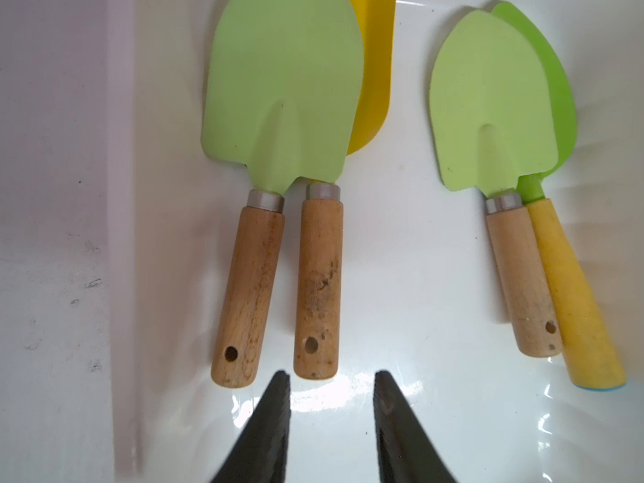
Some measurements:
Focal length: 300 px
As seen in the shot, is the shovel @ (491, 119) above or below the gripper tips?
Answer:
above
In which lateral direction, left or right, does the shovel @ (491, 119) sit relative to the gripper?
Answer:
right
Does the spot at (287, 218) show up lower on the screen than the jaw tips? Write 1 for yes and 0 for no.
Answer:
0
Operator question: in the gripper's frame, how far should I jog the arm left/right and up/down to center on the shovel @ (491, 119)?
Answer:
3.8in to the right, 2.2in up
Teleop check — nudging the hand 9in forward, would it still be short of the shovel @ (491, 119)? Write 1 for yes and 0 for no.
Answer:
0
